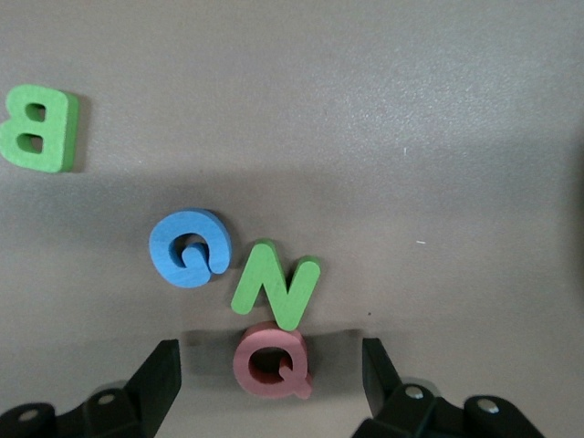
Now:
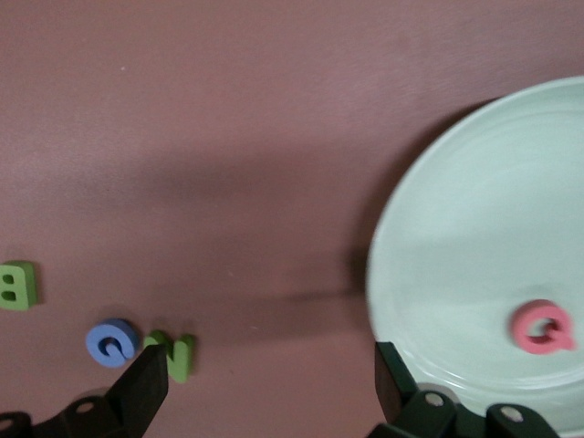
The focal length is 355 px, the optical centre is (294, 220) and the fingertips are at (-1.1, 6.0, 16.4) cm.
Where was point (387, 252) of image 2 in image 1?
out of view
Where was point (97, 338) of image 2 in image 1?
[170, 234]
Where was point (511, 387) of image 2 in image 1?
out of view
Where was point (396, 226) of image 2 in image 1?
out of view
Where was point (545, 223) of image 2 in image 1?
out of view
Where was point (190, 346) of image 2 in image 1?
[319, 269]
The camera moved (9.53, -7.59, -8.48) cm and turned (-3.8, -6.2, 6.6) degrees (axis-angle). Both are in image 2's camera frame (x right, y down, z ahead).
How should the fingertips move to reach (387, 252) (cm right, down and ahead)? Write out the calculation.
Match in image 1: out of view, so can't triangulate
Depth by eye ≈ 19.3 cm
Right of the camera = (x - centre x) · depth / focal length = (387 - 294) · 19.3 / 355 = 5.1 cm
Down from the camera = (y - centre y) · depth / focal length = (252 - 220) · 19.3 / 355 = 1.7 cm
Offset = (right, down, depth) - fingertips = (5.1, 1.7, 19.3) - (-1.1, 6.0, 16.4) = (6.2, -4.3, 2.9) cm
If I closed now, would that point be between the fingertips? no
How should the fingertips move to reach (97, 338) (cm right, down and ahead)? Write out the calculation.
Match in image 1: (170, 234)
Lens distortion: small
With the camera's turn undone = (170, 234) rotated by (3.8, 6.2, -6.6) degrees = (213, 222)
Disparity in x = 213 - 97 = 116 px
Pixels from centre = 213 - 294 = -81 px
Depth = (focal length · move right - pixels from centre · move ahead) / disparity = (355 · 9.53 - (-81) · (-8.48)) / 116 = (3383.15 - 686.88) / 116 = 2696.27 / 116 = 23.2 cm
Right of the camera ≈ -13.1 cm
Down from the camera ≈ 7.9 cm
Offset = (right, down, depth) - fingertips = (-13.1, 7.9, 23.2) - (-1.1, 6.0, 16.4) = (-12.0, 1.9, 6.8) cm
If I closed now, would that point be between the fingertips? no
